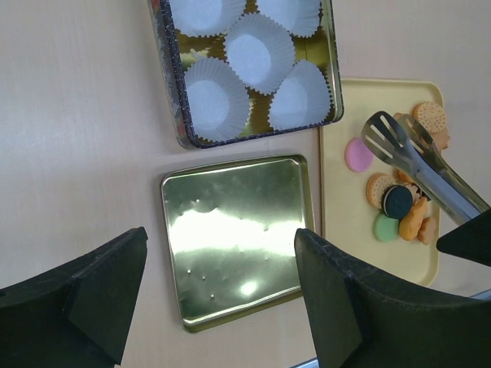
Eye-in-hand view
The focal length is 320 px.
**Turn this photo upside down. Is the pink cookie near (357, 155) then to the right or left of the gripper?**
left

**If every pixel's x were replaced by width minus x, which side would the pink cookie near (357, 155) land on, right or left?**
left

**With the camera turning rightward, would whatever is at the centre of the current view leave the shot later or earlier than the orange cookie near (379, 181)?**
earlier

